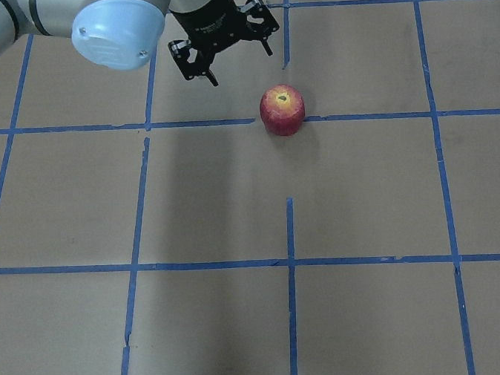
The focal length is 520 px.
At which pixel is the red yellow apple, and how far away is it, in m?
(282, 106), 0.831 m
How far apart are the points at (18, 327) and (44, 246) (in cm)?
11.9
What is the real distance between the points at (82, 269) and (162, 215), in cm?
14.3
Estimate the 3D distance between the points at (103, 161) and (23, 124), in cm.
16.7
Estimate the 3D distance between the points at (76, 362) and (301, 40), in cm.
63.1
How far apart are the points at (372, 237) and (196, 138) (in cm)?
33.1
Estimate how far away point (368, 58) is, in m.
0.92
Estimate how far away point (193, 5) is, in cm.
60.5
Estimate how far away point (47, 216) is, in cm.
83.6
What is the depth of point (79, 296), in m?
0.78
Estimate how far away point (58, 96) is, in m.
0.93
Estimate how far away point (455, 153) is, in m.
0.84
